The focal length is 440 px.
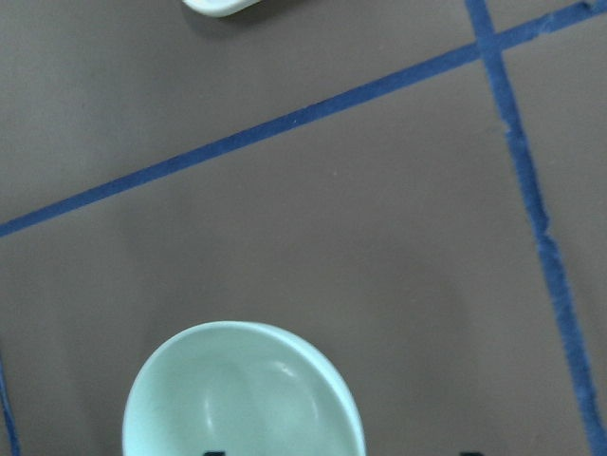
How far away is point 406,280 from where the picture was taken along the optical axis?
250 millimetres

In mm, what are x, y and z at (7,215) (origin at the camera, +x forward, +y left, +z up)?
(347, 236, 9)

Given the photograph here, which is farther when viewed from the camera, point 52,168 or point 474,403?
point 52,168

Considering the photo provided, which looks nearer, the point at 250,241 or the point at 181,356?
the point at 181,356

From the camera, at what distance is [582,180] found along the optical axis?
0.223 metres

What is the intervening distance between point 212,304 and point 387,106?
0.166m

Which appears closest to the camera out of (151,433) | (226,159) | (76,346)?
(151,433)

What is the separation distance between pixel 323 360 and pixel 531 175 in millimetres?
148

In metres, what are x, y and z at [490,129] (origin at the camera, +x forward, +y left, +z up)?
(0.237, -0.100, 0.052)

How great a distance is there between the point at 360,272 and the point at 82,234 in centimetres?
20.8

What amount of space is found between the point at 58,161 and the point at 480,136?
0.296 metres

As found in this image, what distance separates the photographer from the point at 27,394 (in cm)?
34.0

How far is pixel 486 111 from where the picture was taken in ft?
0.778

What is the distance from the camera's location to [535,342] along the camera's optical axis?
0.753ft

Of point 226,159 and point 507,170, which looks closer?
point 507,170

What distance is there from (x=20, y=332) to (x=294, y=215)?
0.245 m

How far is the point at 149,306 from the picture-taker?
305mm

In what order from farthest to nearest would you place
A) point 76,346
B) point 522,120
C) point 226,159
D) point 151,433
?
point 76,346 > point 226,159 > point 151,433 > point 522,120

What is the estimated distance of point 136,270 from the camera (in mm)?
308

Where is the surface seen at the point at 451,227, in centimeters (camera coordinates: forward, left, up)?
(24.3, -8.1, -0.1)

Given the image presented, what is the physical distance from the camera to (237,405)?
0.886 feet

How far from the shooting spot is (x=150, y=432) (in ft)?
0.826

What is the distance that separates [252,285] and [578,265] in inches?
7.19
